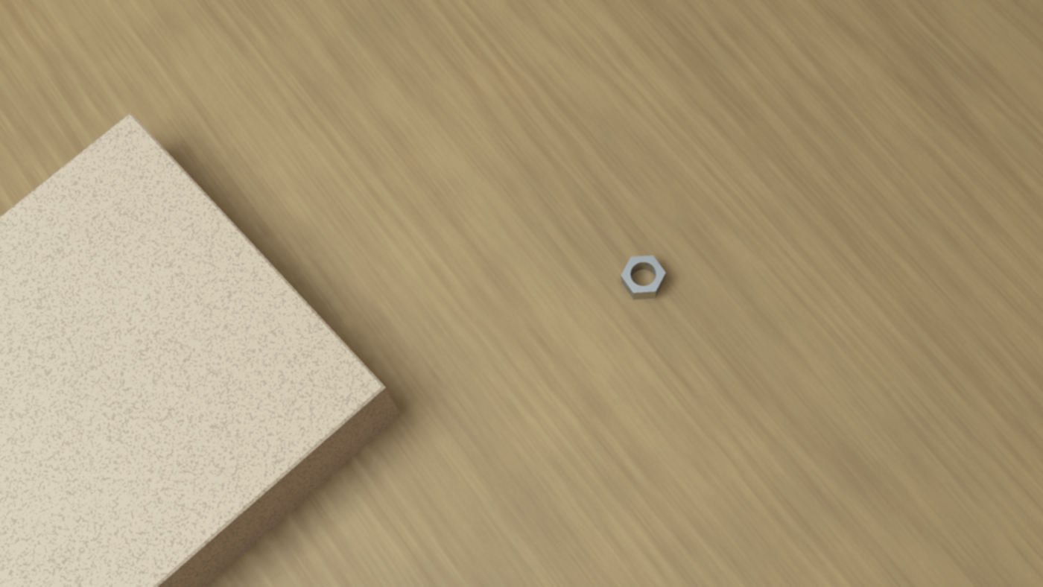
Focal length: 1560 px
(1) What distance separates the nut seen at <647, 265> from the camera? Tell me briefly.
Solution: Depth: 520 mm.
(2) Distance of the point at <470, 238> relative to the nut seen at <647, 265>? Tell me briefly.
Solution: Roughly 62 mm.
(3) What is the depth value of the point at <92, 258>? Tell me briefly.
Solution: Maybe 507 mm.
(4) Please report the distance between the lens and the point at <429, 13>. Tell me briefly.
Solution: Estimated at 567 mm.
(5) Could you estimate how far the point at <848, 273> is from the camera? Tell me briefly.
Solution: Depth: 518 mm.
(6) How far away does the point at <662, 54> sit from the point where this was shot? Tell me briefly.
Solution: Roughly 553 mm from the viewpoint.
